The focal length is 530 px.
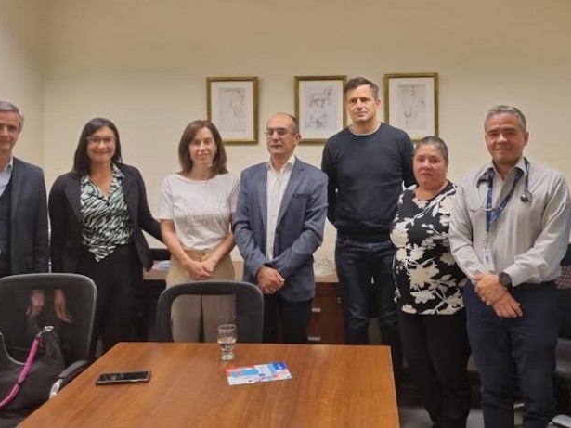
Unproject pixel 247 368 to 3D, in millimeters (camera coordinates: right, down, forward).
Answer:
(-120, 492, 1688)

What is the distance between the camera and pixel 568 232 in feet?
6.74

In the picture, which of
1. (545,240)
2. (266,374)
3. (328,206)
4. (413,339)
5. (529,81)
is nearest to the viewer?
(266,374)

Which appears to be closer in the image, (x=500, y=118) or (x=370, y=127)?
(x=500, y=118)

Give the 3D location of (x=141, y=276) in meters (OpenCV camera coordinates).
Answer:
(-0.74, 0.32, 2.78)

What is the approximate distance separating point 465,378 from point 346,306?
0.70 metres

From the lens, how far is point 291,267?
2.51 m

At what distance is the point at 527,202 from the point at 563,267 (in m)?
1.06

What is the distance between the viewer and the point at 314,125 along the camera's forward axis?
3.85 meters

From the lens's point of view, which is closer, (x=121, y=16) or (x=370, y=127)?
(x=370, y=127)

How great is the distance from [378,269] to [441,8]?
213 cm

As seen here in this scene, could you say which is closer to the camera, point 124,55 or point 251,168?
point 251,168

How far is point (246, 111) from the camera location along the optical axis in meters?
3.92

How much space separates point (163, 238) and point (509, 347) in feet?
5.65

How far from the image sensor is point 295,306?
2592 mm

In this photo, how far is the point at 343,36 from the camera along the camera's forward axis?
382 cm

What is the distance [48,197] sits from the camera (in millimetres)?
2768

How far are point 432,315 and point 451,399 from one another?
1.42 ft

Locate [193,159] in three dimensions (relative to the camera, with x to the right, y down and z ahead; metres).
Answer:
(-0.46, -0.28, 2.71)

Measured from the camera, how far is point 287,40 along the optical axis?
12.7 feet

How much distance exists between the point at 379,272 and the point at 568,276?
1110 millimetres

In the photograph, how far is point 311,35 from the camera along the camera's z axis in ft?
12.6

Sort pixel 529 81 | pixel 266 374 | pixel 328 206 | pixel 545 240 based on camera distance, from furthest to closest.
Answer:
pixel 529 81
pixel 328 206
pixel 545 240
pixel 266 374
